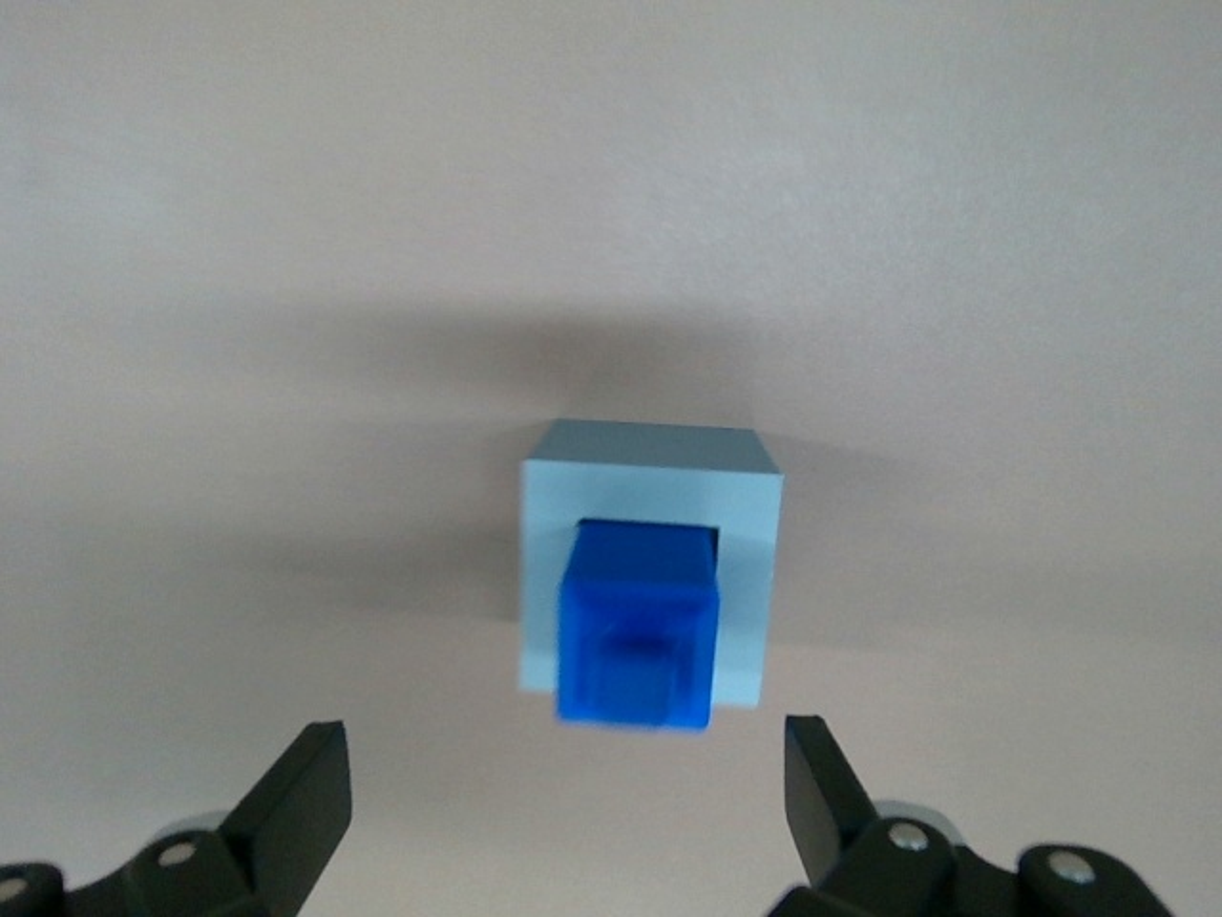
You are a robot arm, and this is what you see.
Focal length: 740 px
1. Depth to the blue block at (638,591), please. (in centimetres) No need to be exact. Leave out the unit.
21
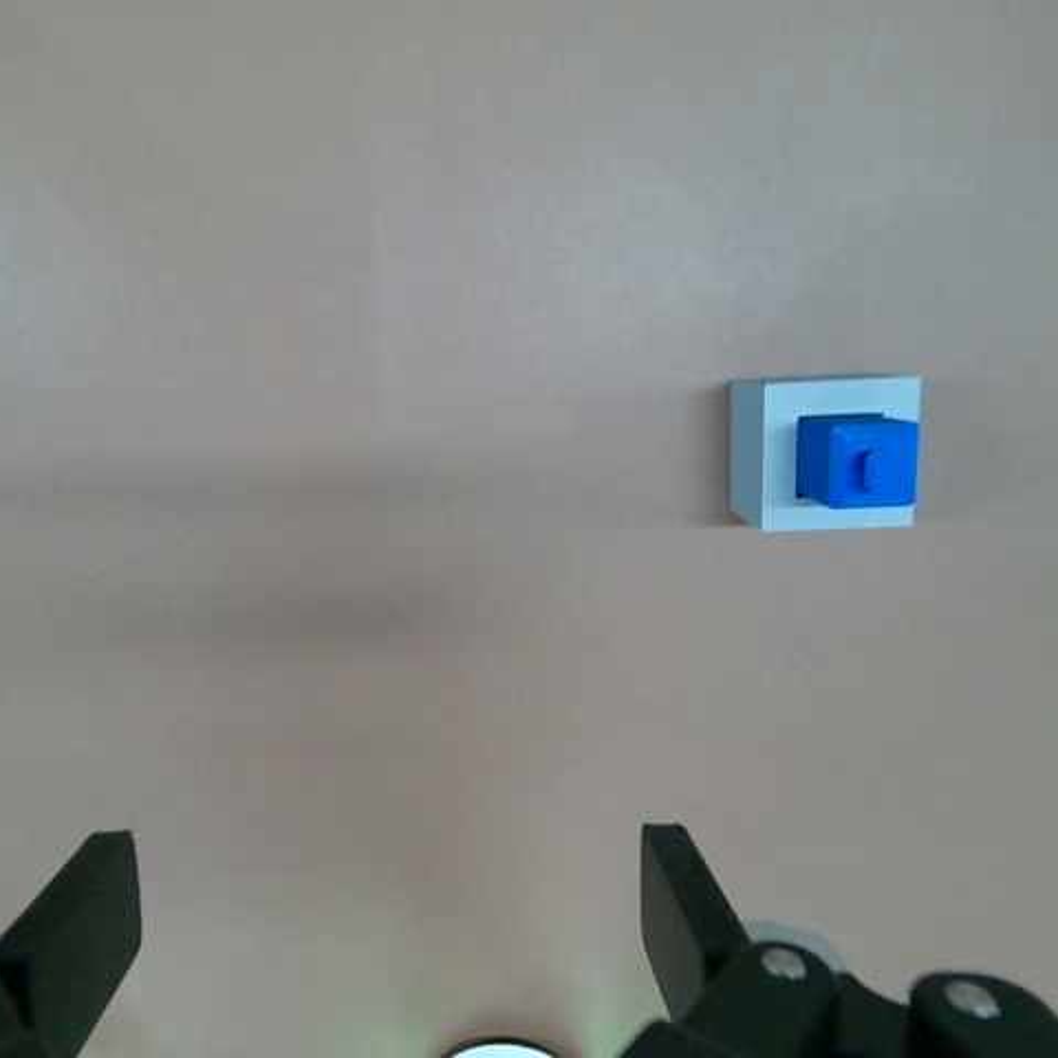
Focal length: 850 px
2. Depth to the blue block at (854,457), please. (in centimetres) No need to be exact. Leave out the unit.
46
